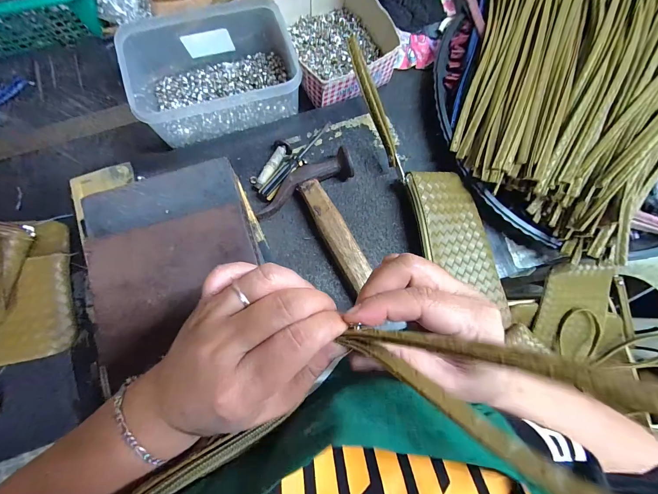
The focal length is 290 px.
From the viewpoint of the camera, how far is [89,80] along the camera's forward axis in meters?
0.40

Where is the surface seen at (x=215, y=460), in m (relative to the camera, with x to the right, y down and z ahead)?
(-0.059, 0.111, 0.152)

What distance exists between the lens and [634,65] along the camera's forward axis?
0.36 m

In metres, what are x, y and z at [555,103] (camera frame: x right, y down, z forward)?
(0.272, -0.173, 0.357)

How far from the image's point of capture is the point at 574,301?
509 millimetres

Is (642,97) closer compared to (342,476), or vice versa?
(342,476)

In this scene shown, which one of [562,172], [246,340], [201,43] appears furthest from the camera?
[201,43]

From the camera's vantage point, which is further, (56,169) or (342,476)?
(56,169)

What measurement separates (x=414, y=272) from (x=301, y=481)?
0.12 meters

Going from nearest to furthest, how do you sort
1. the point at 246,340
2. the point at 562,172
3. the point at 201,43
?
1. the point at 246,340
2. the point at 562,172
3. the point at 201,43

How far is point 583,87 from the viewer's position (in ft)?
1.16

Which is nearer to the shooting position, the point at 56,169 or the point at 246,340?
the point at 246,340

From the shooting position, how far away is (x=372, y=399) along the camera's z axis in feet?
0.50

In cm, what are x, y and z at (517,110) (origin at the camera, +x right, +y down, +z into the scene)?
(23.4, -16.9, 36.6)

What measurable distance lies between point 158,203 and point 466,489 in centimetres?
31.0

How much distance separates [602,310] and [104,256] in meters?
0.73

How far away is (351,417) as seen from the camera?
0.455ft

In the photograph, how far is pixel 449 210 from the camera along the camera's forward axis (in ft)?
1.18

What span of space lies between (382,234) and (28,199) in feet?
1.48

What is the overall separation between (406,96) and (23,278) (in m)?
0.53

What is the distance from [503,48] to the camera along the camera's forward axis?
39.7cm

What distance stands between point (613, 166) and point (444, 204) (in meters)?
0.19

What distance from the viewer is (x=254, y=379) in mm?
125
